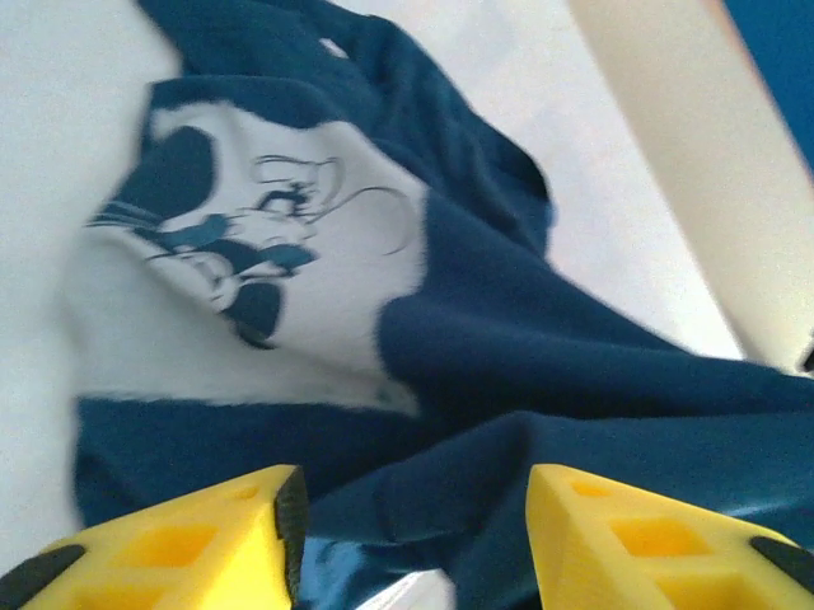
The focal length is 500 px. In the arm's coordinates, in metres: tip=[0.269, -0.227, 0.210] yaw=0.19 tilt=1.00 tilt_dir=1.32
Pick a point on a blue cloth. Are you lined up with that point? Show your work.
Blue cloth: pixel (314, 285)
Spot straight below the gripper: (197, 511)
Gap right in the picture ≈ 0.019 m
Gap up in the picture ≈ 0.092 m
Picture right, in the arm's axes = (cos(yaw), sin(yaw)) = (cos(0.19), sin(0.19)) = (0.982, 0.189)
Picture up, in the arm's axes = (-sin(yaw), cos(yaw)) = (-0.189, 0.982)
Move = gap right × picture right + gap up × picture up = 0.019 × (0.982, 0.189) + 0.092 × (-0.189, 0.982) = (0.001, 0.094) m
Target = tip + move = (0.269, -0.227) + (0.001, 0.094) = (0.270, -0.133) m
Length of the move = √(0.001² + 0.094²) = 0.094 m
Lined up (within 0.02 m)? 0.094 ≥ 0.02, so no
